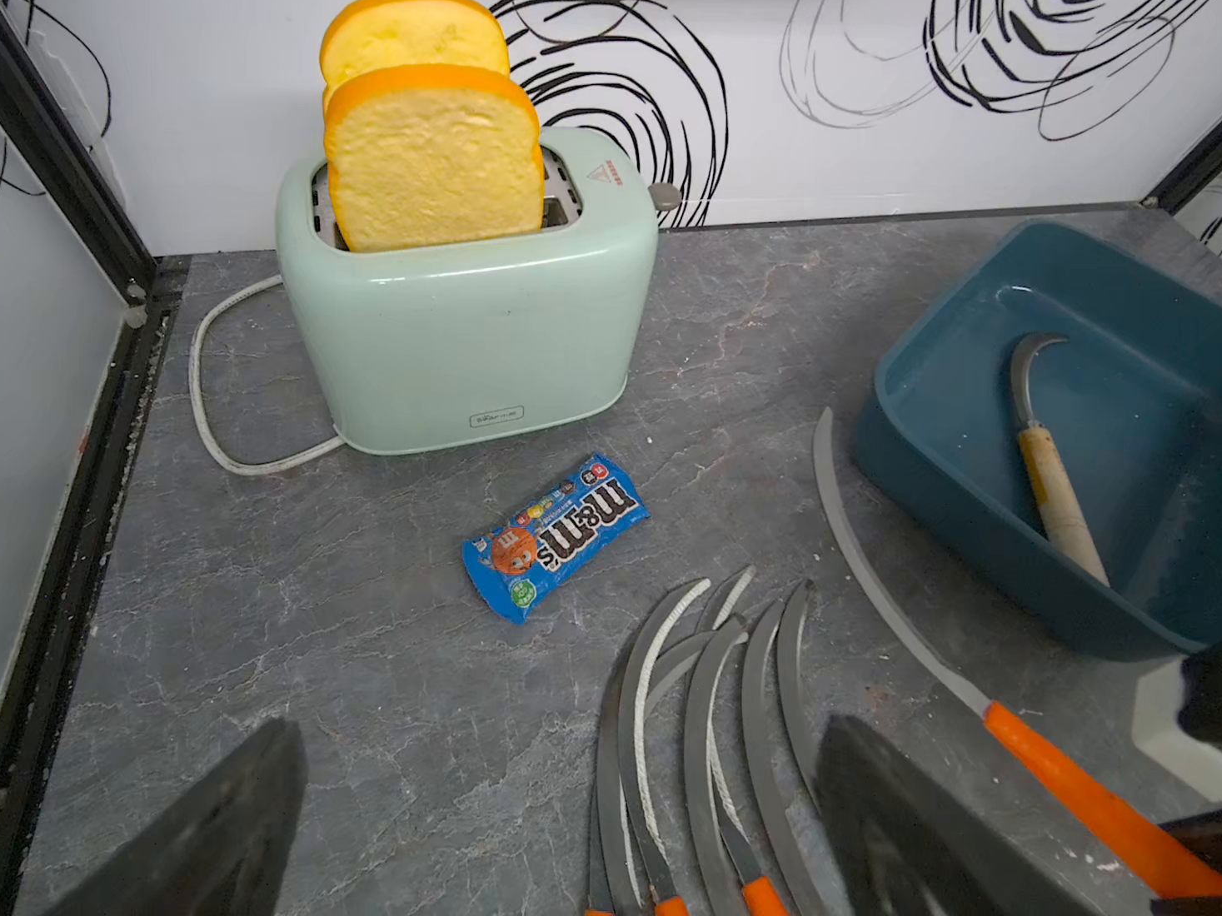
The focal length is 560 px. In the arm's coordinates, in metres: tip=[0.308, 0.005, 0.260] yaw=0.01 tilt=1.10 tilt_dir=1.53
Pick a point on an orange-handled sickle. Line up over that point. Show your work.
Orange-handled sickle: at (1166, 865)
Going straight down, the gripper lands at: (522, 817)
Error right in the image: about 0.272 m
Error up in the image: about -0.021 m
Image right, in the arm's axes = (cos(yaw), sin(yaw)) = (cos(0.01), sin(0.01)) = (1.000, 0.010)
Image up, in the arm's axes = (-sin(yaw), cos(yaw)) = (-0.010, 1.000)
Move = error right * image right + error up * image up = 0.272 * (1.000, 0.010) + (-0.021) * (-0.010, 1.000) = (0.272, -0.018) m
New position = tip + move = (0.308, 0.005) + (0.272, -0.018) = (0.580, -0.013) m
Distance to move = sqrt(0.272^2 + (-0.018)^2) = 0.273 m
Lined up before moving (within 0.02 m)? 0.273 >= 0.02, so no
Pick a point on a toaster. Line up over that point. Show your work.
Toaster: at (472, 341)
Going straight down, the gripper lands at: (522, 817)
Error right in the image: about -0.039 m
Error up in the image: about 0.214 m
Image right, in the arm's axes = (cos(yaw), sin(yaw)) = (cos(0.01), sin(0.01)) = (1.000, 0.010)
Image up, in the arm's axes = (-sin(yaw), cos(yaw)) = (-0.010, 1.000)
Move = error right * image right + error up * image up = -0.039 * (1.000, 0.010) + 0.214 * (-0.010, 1.000) = (-0.041, 0.214) m
New position = tip + move = (0.308, 0.005) + (-0.041, 0.214) = (0.267, 0.219) m
Distance to move = sqrt((-0.041)^2 + 0.214^2) = 0.218 m
Lined up before moving (within 0.02 m)? 0.218 >= 0.02, so no
